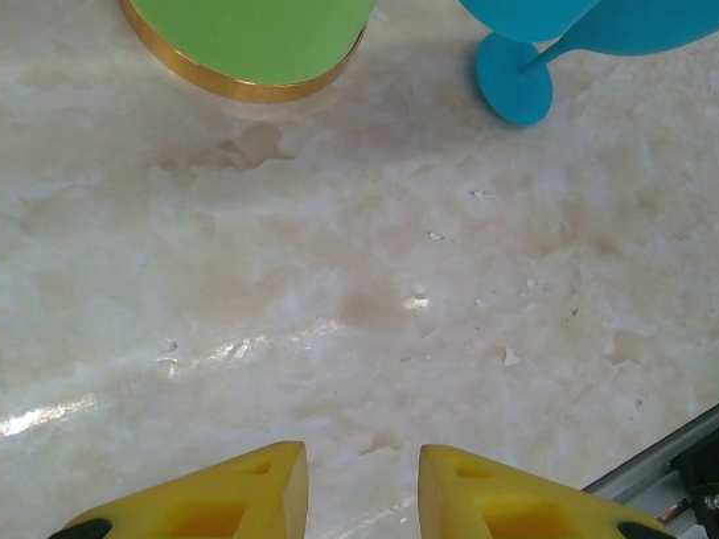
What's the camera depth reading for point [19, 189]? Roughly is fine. 260 millimeters.
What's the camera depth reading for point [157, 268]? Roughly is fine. 278 millimeters.
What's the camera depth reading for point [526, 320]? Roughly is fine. 364 millimeters.
